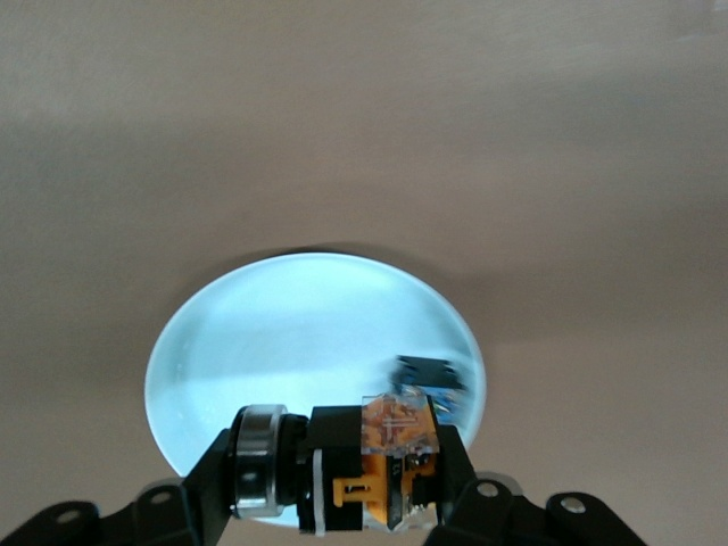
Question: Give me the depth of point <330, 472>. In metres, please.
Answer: Maybe 0.125m.

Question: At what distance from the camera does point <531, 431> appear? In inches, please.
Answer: Somewhere near 11.3in.

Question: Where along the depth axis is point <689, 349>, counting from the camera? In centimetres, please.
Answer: 27.3cm, roughly.

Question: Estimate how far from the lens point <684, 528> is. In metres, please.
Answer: Looks like 0.339m.

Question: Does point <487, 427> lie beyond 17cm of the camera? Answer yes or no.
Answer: yes

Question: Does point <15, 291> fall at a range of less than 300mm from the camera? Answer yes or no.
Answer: yes

